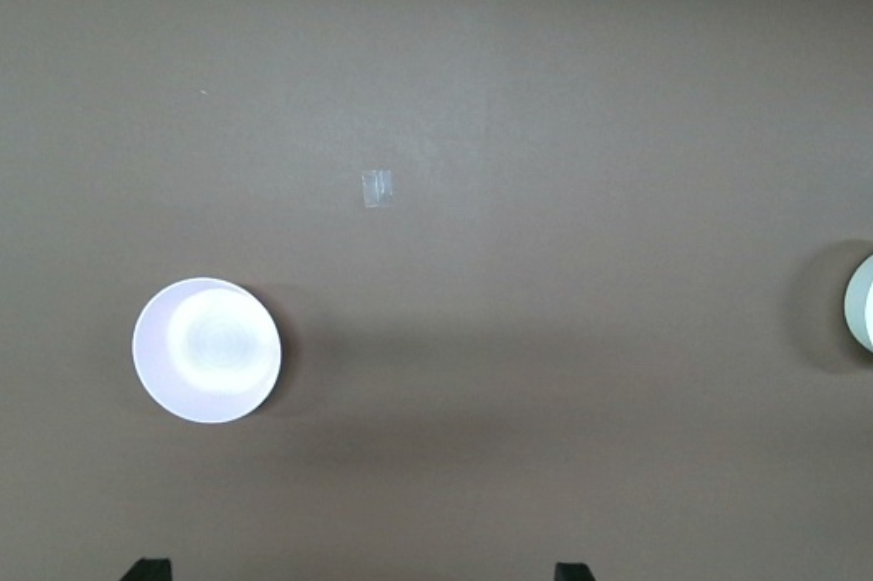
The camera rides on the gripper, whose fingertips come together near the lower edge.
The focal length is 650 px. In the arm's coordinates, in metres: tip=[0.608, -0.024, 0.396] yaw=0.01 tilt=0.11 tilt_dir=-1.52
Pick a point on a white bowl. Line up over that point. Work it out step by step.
White bowl: pixel (207, 351)
Spot straight below the gripper: (393, 310)
Error right in the picture ≈ -0.164 m
Error up in the picture ≈ -0.033 m
Picture right, in the arm's axes = (cos(yaw), sin(yaw)) = (cos(0.01), sin(0.01)) = (1.000, 0.010)
Picture up, in the arm's axes = (-sin(yaw), cos(yaw)) = (-0.010, 1.000)
Move = error right × picture right + error up × picture up = -0.164 × (1.000, 0.010) + (-0.033) × (-0.010, 1.000) = (-0.164, -0.035) m
Target = tip + move = (0.608, -0.024) + (-0.164, -0.035) = (0.444, -0.059) m
Length of the move = √((-0.164)² + (-0.035)²) = 0.168 m
Lined up to begin with (within 0.02 m)? 0.168 ≥ 0.02, so no
